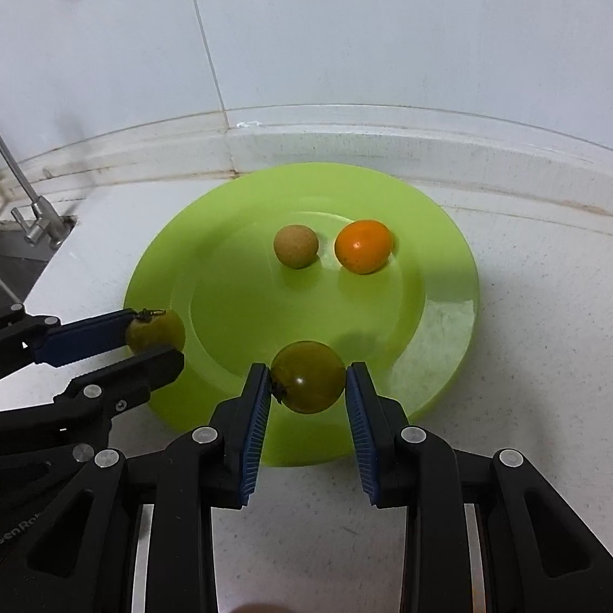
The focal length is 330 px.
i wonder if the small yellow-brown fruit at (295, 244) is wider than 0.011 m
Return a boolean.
True

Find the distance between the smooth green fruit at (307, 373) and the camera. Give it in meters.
0.113 m or so.

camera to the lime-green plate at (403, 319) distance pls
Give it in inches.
6.9 in, roughly.

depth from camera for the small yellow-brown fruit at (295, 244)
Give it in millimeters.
That's 196 mm.

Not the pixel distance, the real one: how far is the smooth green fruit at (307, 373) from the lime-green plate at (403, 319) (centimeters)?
Around 8.2 cm.

